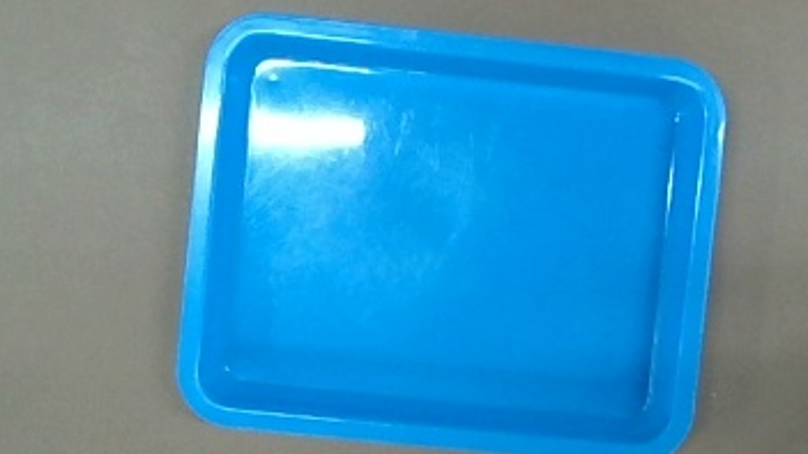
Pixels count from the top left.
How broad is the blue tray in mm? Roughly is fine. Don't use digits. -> Three hundred thirty-two millimetres.
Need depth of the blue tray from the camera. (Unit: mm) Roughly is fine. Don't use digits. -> Six hundred millimetres.
